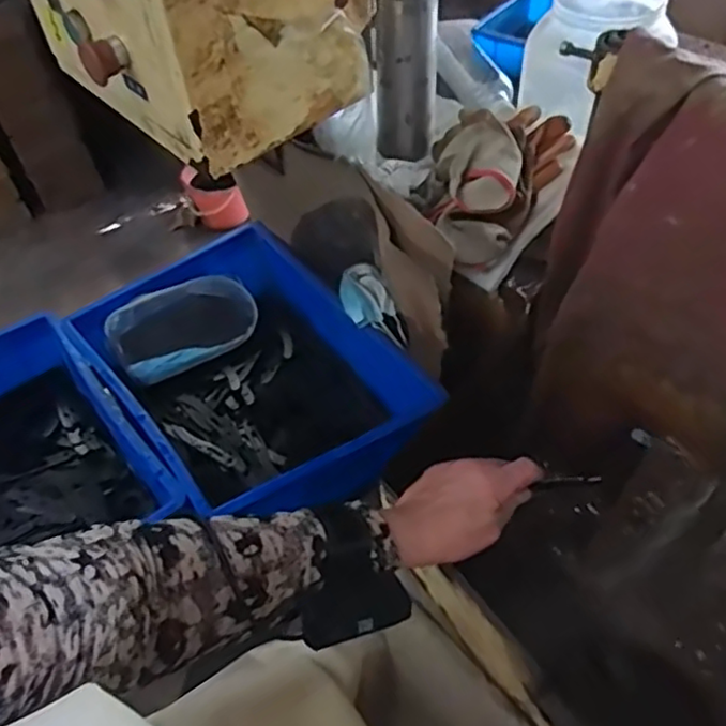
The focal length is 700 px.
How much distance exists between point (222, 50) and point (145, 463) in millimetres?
419

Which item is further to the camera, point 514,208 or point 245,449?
point 245,449

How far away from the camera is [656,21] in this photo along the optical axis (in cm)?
75.5

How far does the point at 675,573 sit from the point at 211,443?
0.538 m

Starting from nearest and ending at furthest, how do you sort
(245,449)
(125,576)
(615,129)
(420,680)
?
(125,576) < (615,129) < (420,680) < (245,449)

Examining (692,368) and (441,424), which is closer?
(692,368)

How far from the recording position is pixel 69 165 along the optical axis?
2139 millimetres

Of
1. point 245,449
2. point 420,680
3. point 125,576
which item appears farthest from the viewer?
point 245,449

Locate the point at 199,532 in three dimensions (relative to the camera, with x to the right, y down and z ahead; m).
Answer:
(-0.100, 0.104, 0.428)

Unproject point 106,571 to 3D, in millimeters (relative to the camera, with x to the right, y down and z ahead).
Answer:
(-137, 111, 371)

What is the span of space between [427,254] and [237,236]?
1.278 feet

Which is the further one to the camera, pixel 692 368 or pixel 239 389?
pixel 239 389

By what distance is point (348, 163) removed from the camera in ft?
2.417

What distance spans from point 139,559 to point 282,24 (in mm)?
422

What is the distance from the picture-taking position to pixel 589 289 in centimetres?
59.7

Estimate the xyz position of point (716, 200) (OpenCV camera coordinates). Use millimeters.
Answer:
(273, -125, 537)

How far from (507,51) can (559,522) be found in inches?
25.15

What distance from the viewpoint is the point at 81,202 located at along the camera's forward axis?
2211 mm

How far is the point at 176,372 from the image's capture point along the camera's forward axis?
930 millimetres

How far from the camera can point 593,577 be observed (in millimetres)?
673

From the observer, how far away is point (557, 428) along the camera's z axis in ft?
2.484

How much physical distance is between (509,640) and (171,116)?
0.509m

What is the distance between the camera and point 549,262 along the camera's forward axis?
676 millimetres
